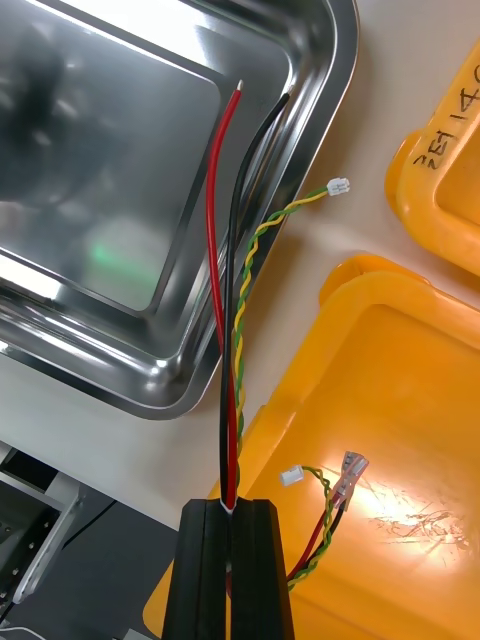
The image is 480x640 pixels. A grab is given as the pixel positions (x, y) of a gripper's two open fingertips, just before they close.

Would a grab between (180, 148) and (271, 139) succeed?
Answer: Yes

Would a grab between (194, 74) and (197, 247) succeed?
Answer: No

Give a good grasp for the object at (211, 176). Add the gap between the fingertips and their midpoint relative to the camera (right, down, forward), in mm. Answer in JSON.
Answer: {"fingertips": [[198, 145], [250, 149]], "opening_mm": 26, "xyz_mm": [-4, -86, 196]}

